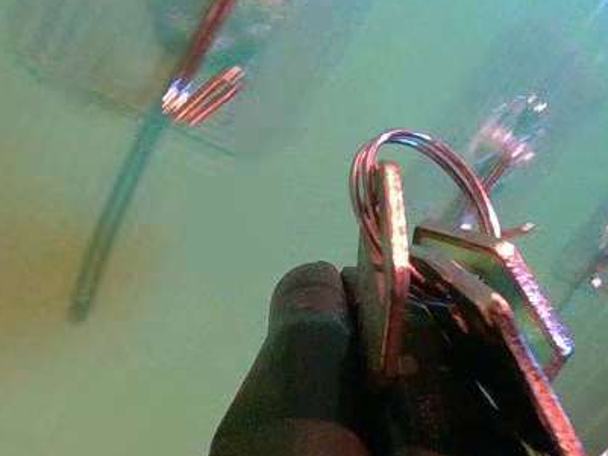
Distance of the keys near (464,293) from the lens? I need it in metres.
0.071

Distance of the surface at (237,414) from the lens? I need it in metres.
0.068

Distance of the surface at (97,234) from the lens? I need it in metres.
0.124

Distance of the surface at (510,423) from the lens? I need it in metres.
0.066

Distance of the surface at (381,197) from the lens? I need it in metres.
0.082

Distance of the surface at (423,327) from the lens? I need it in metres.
0.076

